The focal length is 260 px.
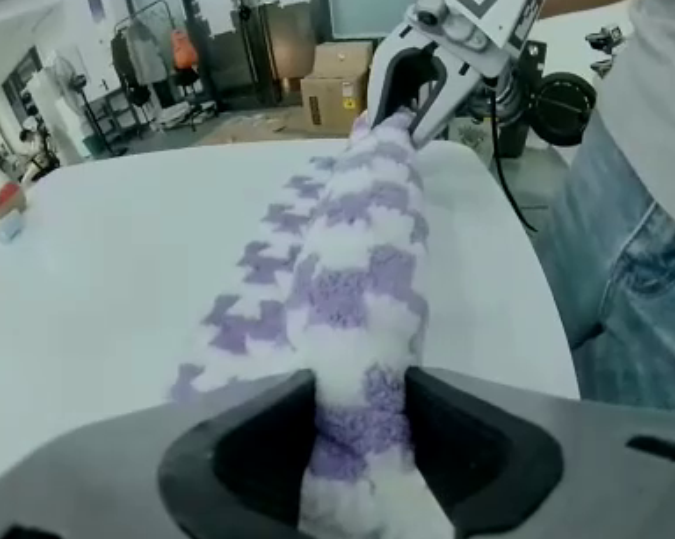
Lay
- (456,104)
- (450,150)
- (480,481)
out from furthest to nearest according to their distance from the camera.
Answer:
(450,150) > (456,104) > (480,481)

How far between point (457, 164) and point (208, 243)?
26.6 cm

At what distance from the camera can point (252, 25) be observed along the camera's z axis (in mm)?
3485

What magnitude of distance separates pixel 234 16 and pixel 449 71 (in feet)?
18.170

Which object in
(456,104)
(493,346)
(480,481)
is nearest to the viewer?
(480,481)

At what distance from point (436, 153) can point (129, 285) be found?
34.4 centimetres

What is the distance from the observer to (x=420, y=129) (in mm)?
214

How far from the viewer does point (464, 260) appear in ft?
0.591

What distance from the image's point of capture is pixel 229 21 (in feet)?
11.199

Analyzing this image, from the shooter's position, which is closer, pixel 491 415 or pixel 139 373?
pixel 491 415

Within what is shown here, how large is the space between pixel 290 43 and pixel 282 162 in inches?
205.54

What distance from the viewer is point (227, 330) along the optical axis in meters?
0.169

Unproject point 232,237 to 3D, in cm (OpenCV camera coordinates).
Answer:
(-9.0, -2.6, 22.4)

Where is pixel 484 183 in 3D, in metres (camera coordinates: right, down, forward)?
(0.147, -0.086, 0.237)

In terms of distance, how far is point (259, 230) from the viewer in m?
0.225

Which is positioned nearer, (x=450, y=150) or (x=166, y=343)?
(x=166, y=343)

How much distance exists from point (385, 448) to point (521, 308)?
0.121m

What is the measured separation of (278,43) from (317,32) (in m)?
0.720

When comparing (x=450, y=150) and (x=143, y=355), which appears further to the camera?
(x=450, y=150)

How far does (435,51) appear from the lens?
0.187 meters

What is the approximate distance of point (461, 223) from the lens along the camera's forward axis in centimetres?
20.5

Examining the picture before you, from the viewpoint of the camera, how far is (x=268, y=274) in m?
0.192

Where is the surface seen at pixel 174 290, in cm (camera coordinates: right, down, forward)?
(-12.8, 1.8, 19.7)
